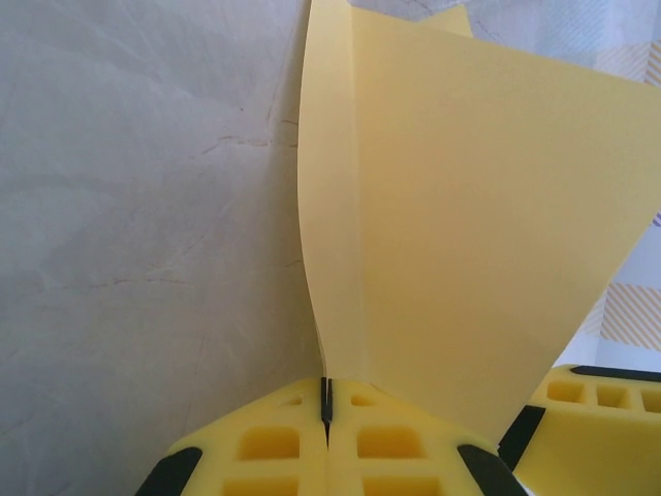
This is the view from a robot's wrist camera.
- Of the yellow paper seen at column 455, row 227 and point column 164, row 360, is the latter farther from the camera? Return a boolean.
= False
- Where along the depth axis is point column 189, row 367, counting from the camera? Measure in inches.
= 3.1
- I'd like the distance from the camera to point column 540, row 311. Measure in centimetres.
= 10.2
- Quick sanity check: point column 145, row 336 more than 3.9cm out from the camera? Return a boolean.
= True
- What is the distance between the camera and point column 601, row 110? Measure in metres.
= 0.093
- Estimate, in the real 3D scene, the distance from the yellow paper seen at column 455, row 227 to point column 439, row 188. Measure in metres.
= 0.011
